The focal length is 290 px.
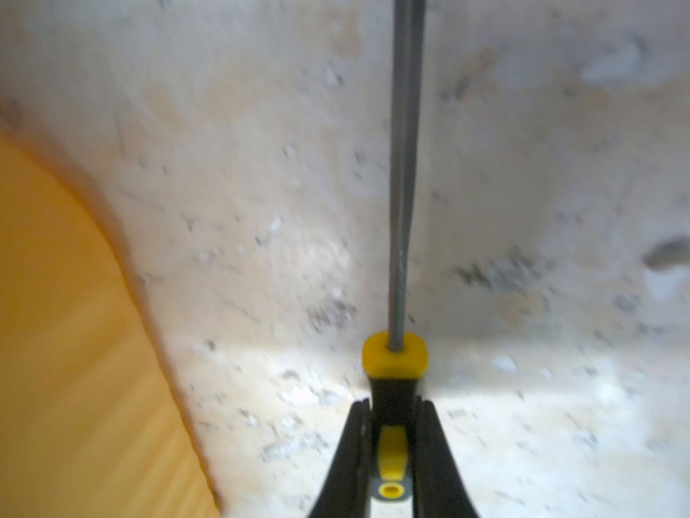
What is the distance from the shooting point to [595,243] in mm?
66

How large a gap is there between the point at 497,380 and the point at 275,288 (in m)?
0.077

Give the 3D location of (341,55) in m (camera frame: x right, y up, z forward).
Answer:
(0.000, 0.040, 0.062)

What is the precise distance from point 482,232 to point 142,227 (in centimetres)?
9.7

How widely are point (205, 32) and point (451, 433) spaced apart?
13.6 cm

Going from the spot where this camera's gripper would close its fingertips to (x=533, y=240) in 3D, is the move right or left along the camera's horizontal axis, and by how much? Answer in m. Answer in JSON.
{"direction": "right", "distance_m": 0.032}

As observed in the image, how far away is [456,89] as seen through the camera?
59 millimetres

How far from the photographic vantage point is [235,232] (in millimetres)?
88

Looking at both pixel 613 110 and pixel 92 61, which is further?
pixel 92 61

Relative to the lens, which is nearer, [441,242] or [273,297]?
[441,242]

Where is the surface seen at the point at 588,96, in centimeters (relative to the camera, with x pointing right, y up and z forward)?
(5.1, 3.2, 5.4)

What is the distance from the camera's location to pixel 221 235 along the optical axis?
89 millimetres

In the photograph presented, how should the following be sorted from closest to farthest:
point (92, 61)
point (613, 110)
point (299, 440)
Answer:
point (613, 110) < point (92, 61) < point (299, 440)

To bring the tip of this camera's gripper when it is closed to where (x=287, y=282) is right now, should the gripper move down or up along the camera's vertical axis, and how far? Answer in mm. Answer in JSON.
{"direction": "up", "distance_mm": 43}

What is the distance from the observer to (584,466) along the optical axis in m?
0.101

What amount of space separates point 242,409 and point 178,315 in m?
0.046

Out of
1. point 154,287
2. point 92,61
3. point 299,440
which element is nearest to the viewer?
point 92,61

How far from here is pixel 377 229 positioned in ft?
0.254

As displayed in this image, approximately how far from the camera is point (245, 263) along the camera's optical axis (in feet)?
0.301

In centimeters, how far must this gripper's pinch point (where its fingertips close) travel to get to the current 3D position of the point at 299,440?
5.5

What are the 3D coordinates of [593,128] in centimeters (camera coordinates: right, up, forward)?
(5.4, 2.6, 5.6)

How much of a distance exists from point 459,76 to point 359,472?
0.084 metres

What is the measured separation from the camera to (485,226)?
71 millimetres

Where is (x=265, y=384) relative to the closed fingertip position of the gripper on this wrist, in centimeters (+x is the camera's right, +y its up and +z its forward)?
(-4.6, 0.5, 2.2)

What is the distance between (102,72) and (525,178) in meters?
0.103

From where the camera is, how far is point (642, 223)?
0.202 ft

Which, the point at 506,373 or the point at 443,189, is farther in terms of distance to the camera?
the point at 506,373
